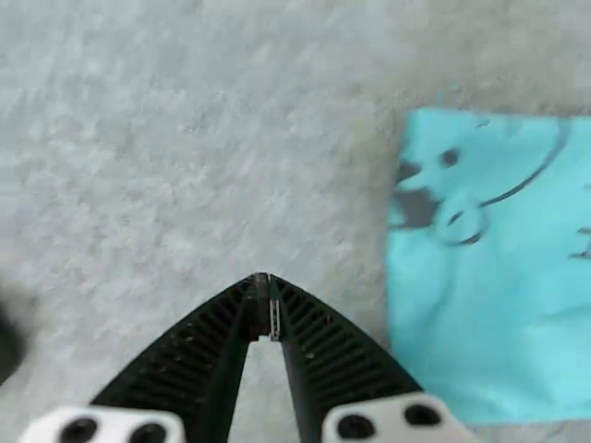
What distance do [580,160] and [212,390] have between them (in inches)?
7.59

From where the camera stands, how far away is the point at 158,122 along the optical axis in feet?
0.663

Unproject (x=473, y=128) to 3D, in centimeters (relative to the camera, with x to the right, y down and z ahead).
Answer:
(8.7, -4.0, 19.5)

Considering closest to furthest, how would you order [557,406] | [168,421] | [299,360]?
[168,421], [299,360], [557,406]

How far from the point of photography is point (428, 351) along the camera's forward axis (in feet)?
0.631

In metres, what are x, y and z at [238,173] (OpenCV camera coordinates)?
(-0.022, -0.021, 0.204)

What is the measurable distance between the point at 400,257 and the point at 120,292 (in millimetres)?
136

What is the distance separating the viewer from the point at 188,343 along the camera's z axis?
0.096m

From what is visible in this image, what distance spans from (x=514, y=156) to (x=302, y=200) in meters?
0.100

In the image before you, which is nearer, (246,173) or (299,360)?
(299,360)

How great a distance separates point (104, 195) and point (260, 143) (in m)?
0.079

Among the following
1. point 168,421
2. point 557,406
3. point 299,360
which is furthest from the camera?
point 557,406

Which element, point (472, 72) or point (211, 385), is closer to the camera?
point (211, 385)

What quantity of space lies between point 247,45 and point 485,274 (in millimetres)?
155

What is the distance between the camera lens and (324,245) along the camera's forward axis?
21.0 cm

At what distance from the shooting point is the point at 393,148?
8.22 inches

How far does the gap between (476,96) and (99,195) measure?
18.9 cm

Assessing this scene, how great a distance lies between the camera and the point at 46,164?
200 millimetres

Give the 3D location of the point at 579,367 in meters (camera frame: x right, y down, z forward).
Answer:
(0.133, 0.068, 0.189)

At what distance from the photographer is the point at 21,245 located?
0.663ft

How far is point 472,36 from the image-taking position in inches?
7.99

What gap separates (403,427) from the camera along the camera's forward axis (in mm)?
72

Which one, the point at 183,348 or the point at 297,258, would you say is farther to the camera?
the point at 297,258
